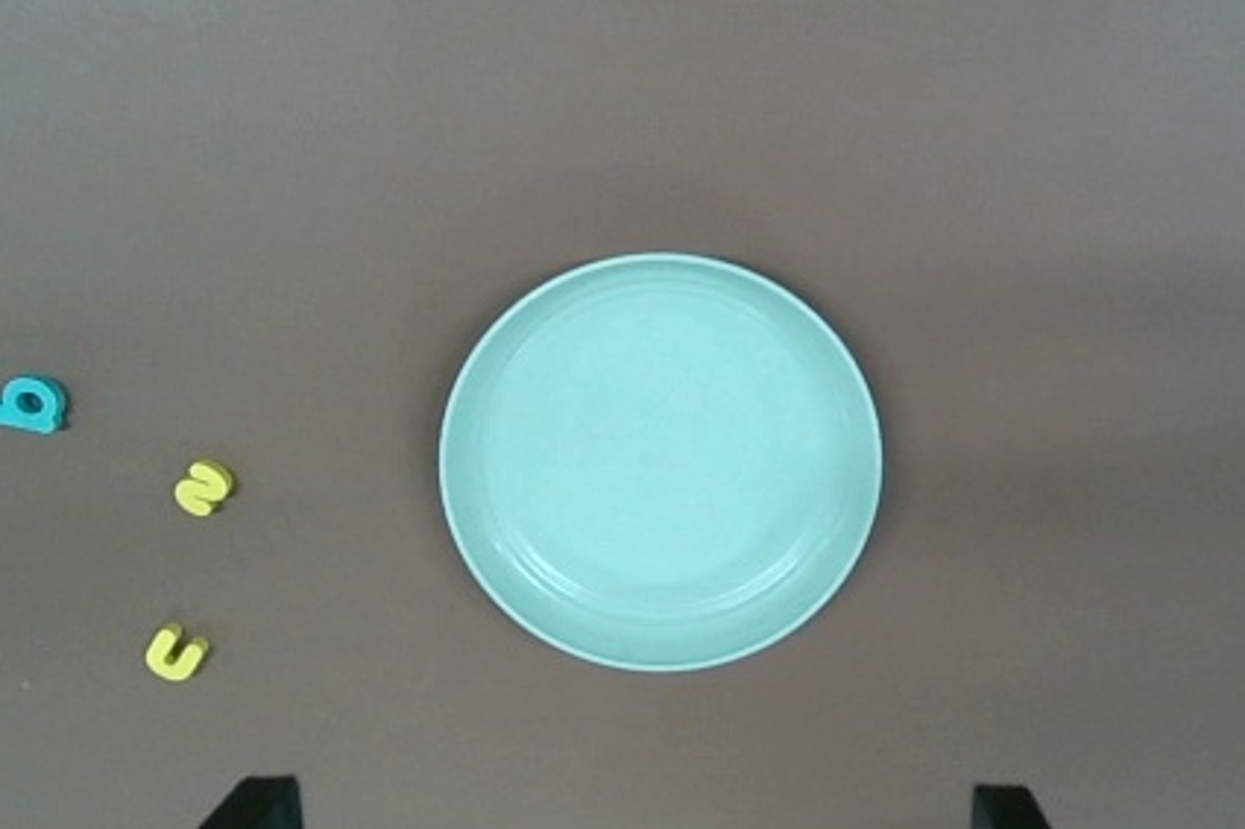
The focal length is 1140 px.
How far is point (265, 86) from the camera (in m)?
0.481
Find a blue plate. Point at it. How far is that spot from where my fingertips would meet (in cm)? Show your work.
Where the fingertips would meet: at (647, 810), depth ≈ 16.4 cm
Blue plate: at (660, 429), depth ≈ 52.6 cm
Ahead = object depth − fingertip depth = 52.6 − 16.4 = 36.2 cm
Right of the fingertips ≈ -1.8 cm
Down from the fingertips ≈ -4.5 cm
Total distance = √(ahead² + right² + down²) = √(36.2² + (-1.8)² + (-4.5)²) = 36.5 cm
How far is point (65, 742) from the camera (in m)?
0.563
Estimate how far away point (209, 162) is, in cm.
48.9
